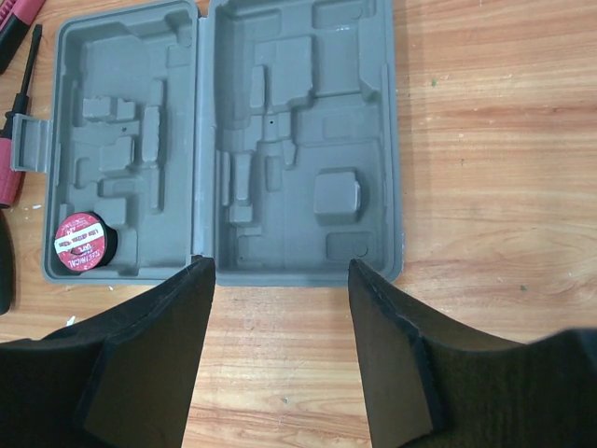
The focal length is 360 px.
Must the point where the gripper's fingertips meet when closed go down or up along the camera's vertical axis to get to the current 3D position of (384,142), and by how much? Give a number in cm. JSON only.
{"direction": "up", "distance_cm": 6.5}

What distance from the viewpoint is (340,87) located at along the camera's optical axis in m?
0.234

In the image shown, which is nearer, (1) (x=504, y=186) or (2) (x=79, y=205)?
(1) (x=504, y=186)

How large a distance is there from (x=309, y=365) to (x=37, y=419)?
194 mm

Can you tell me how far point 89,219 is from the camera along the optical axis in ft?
0.847

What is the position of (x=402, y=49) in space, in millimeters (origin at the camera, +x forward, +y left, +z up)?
(237, -70, 114)

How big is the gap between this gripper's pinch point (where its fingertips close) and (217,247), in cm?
9.1

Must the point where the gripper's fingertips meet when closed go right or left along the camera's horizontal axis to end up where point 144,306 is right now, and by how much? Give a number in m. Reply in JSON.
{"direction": "left", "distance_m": 0.033}

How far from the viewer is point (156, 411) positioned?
9.0 cm

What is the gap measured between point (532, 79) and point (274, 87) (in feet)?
0.516

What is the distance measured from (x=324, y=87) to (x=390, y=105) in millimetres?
48

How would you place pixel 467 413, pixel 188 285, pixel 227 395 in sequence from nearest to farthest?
pixel 467 413 → pixel 188 285 → pixel 227 395

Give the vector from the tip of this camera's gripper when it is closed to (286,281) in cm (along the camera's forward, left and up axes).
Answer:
(6.5, -0.1, -1.6)

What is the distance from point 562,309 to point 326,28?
0.223m

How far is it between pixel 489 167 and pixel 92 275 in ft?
0.884

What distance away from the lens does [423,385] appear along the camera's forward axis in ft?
0.214

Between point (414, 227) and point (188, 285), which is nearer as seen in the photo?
point (188, 285)

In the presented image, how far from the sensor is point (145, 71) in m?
0.277

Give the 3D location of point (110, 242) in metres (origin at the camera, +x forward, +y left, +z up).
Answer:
(0.259, 0.133, -0.015)

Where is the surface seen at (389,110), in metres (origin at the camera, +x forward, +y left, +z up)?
(0.211, -0.054, 0.064)

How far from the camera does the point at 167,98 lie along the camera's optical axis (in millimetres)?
269

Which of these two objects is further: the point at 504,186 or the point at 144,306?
the point at 504,186

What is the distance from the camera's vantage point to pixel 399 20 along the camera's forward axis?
0.787 feet

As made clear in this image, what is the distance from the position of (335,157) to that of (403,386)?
0.173 metres

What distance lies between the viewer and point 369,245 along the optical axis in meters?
0.222

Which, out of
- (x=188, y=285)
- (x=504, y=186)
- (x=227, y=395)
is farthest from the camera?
(x=227, y=395)

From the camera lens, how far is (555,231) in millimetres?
205
